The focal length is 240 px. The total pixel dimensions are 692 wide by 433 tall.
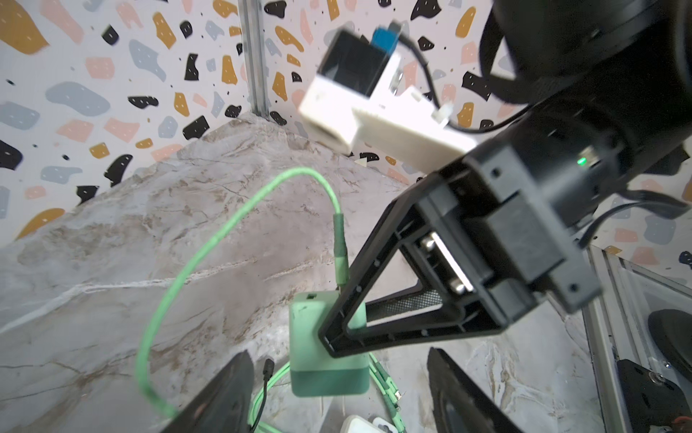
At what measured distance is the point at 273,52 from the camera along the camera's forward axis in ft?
1.638

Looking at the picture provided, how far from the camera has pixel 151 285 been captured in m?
0.286

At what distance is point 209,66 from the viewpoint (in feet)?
1.480

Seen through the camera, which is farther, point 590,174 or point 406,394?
point 406,394

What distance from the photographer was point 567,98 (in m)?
0.112

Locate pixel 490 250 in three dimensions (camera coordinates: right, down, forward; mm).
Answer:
(56, 9, 92)

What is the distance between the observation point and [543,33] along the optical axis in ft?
0.334

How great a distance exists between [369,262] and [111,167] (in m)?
0.464

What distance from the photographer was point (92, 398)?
8.48 inches

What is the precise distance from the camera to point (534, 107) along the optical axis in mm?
121

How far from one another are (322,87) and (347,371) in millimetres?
130

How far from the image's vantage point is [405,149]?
0.122 meters

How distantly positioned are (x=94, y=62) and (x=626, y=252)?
2.893 ft

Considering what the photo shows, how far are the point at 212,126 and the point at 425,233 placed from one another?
0.544 metres

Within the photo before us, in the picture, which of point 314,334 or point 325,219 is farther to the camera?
point 325,219

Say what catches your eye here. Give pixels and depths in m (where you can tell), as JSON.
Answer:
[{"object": "green cable", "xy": [175, 284]}, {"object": "mint green plug", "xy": [322, 348], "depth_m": 0.120}]

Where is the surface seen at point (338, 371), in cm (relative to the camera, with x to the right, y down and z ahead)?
(-0.2, 6.8, 12.0)
